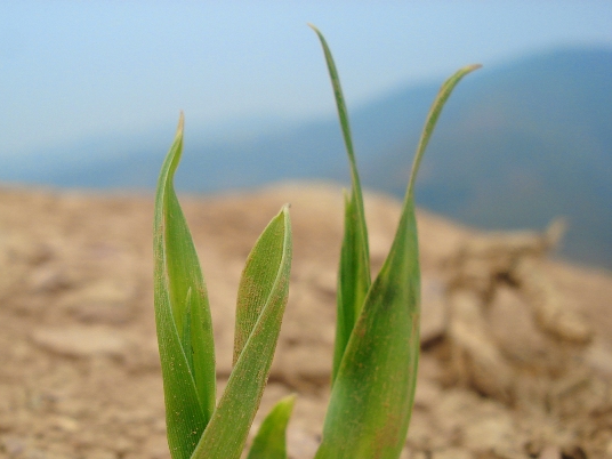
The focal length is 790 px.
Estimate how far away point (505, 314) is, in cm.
23.9
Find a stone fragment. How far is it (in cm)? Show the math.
Position in the image: (81, 341)
Opposite edges: (32, 338), (125, 344)
Size in the image = sqrt((125 - 32)^2 + (344 - 338)^2) = 93 px
Actual size ≈ 2.3 cm
Distance = focal length * actual size / size in the image = 790 * 2.3 / 93 = 19.5 cm
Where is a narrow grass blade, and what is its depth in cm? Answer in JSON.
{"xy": [182, 317], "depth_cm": 9.9}
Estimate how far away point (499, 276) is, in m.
0.251
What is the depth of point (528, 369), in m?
0.207
